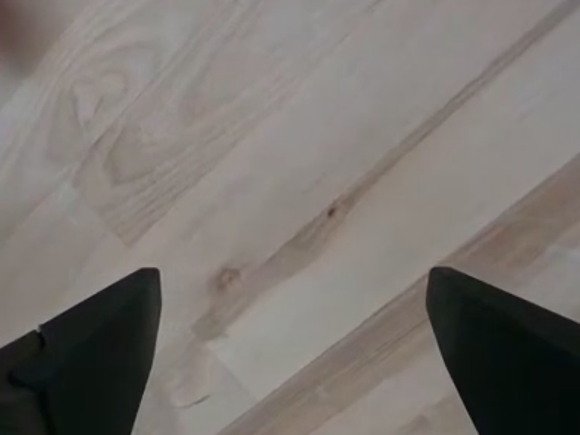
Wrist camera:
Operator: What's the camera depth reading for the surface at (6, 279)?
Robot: Around 237 millimetres.
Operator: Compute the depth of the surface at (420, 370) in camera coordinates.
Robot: That's 210 millimetres.
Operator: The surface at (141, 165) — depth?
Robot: It's roughly 216 millimetres from the lens.
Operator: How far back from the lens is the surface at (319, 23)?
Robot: 195 millimetres.
